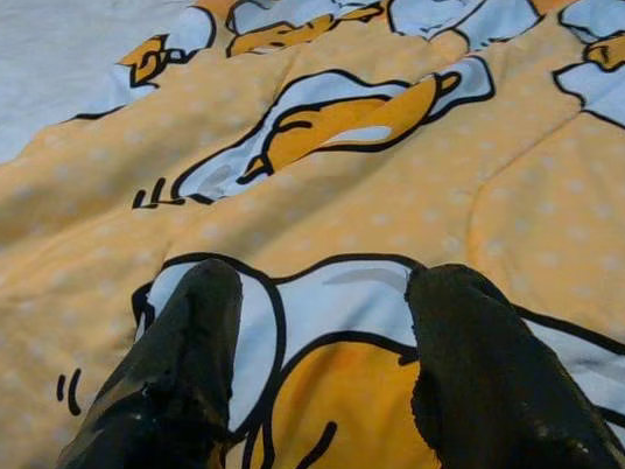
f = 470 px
Along the viewing axis, the spot at column 63, row 177 lies beyond the spot at column 331, row 457 by 97 millimetres.
Of the spot at column 437, row 282 and the spot at column 173, row 75, the camera is closer to the spot at column 437, row 282.
From the spot at column 173, row 75 to the spot at column 331, row 457 it is 368 millimetres.
